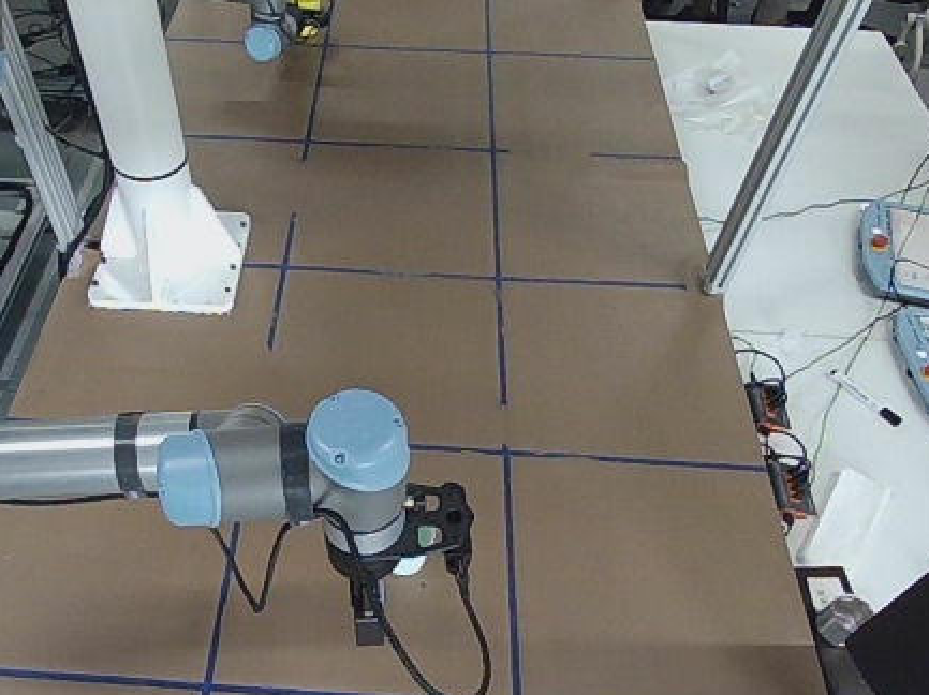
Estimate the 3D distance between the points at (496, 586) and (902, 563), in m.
0.673
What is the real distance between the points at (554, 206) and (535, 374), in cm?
46.0
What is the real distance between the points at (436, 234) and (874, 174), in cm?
109.9
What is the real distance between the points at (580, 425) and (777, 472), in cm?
33.8
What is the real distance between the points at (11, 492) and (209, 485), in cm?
24.5
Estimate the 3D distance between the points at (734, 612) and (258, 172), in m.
1.220
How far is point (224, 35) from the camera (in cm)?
195.4
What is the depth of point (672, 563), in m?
1.128
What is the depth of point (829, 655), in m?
1.072
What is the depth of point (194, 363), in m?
1.345
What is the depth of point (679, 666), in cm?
103.8
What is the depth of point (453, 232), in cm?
154.1
